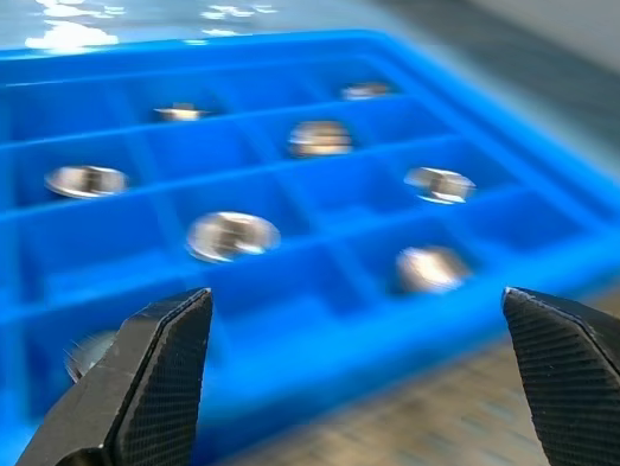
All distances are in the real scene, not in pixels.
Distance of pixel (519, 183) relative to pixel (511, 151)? 0.017 m
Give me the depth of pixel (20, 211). 0.169 m
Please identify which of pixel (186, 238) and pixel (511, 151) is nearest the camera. pixel (186, 238)
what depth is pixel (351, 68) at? 0.304 m
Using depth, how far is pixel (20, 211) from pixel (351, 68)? 0.213 m
